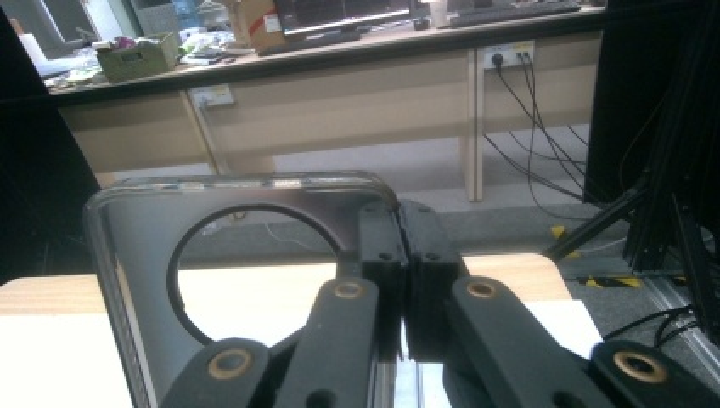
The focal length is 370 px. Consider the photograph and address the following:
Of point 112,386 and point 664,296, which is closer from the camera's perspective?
point 112,386

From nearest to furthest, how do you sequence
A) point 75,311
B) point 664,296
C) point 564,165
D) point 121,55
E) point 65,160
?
1. point 75,311
2. point 664,296
3. point 65,160
4. point 121,55
5. point 564,165

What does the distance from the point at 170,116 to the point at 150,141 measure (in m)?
0.189

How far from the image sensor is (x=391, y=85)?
58.96 inches

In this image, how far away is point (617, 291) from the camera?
1136mm

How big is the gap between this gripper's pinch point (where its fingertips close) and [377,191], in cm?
1.6

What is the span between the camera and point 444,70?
143.7 cm

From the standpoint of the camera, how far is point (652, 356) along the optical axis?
0.056m

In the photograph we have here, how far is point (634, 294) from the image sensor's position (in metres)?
1.113

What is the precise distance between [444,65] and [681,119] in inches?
30.25

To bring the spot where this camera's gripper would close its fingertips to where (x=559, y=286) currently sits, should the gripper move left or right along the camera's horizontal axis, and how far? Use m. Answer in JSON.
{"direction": "right", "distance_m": 0.203}

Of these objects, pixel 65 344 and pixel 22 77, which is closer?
pixel 65 344

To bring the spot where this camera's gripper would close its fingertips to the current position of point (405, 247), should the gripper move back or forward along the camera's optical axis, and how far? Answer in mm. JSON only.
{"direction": "back", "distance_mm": 25}

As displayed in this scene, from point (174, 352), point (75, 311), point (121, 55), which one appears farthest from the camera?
point (121, 55)

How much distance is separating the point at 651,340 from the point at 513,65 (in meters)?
0.979

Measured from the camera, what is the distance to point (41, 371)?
0.382 metres

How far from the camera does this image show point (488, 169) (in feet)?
6.369

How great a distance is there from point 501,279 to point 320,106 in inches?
51.68

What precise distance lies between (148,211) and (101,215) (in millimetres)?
15

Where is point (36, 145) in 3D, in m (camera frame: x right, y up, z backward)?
(-1.036, 0.189, -1.174)

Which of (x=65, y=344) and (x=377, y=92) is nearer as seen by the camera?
(x=65, y=344)

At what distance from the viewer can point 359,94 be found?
5.012 ft

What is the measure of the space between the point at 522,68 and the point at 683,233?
29.05 inches

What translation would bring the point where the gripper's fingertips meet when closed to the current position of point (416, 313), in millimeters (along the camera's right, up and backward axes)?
(3, -17, 33)

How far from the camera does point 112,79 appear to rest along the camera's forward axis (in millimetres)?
1511

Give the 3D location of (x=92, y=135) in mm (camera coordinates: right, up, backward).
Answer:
(-1243, 322, -1704)

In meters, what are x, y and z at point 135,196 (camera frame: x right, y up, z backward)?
(-0.077, 0.003, -0.126)
